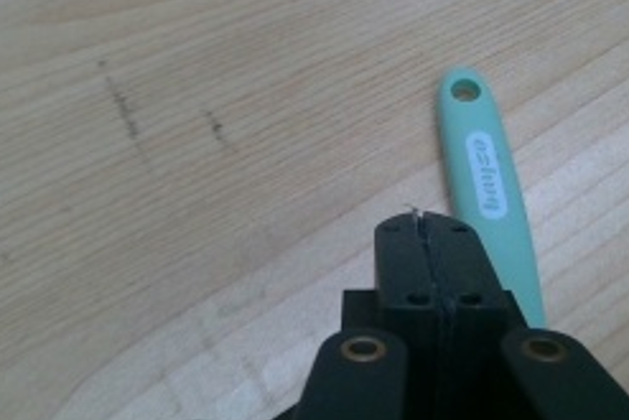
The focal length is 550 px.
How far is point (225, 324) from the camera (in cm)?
13.5
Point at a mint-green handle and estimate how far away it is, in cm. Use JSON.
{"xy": [482, 176], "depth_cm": 13.9}
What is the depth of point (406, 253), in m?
0.092
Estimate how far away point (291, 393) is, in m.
0.130
